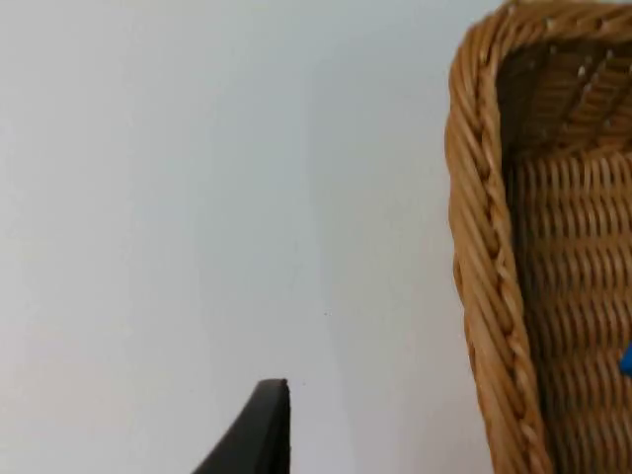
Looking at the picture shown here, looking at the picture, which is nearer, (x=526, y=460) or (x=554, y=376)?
(x=526, y=460)

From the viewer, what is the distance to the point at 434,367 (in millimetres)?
267

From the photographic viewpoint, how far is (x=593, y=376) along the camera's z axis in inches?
10.51

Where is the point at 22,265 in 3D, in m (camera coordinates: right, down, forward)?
(-0.118, 0.007, 0.242)

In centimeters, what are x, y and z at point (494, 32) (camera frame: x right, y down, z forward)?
(6.5, -8.0, 22.6)

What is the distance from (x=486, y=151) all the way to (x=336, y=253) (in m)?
0.085

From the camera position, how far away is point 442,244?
0.922ft

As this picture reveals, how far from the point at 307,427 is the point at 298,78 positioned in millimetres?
157

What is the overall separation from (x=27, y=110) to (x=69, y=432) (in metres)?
0.132

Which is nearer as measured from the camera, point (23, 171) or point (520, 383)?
point (520, 383)

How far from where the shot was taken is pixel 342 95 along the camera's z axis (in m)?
0.287

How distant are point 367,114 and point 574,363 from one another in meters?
0.146

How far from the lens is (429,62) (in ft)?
0.985

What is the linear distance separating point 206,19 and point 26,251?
0.130 metres

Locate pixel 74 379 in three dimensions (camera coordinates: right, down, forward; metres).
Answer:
(-0.095, 0.051, 0.238)

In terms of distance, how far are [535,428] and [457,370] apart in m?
0.078

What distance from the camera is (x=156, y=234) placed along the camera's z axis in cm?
25.5

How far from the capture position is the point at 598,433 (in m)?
0.262

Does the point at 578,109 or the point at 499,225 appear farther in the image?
the point at 578,109

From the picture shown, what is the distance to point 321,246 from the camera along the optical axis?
269 mm

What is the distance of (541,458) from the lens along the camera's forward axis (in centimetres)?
18.8
